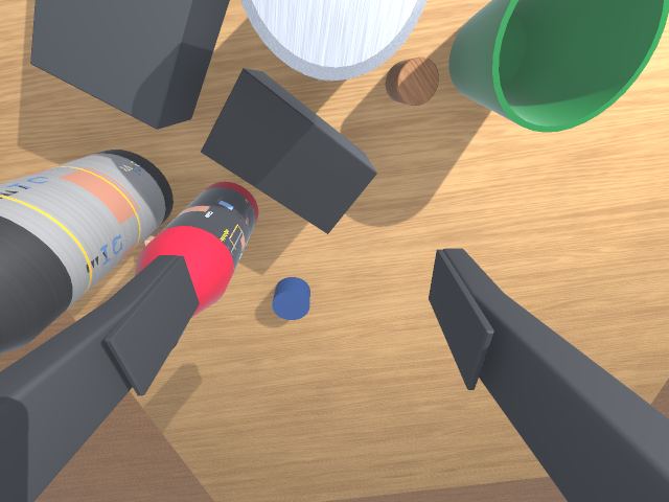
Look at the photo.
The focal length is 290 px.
Q: Tell me which way, left or right, the TCP should go for the bottle located at (208, 238).
A: left
Q: Tell me which way, left or right, the TCP should go for the cup.
A: right
Q: Tell me which way, left or right, the TCP should go for the box located at (131, 51).
A: left
Q: Tell me which way, left or right, the TCP should go for the cylinder located at (412, 81).
A: right
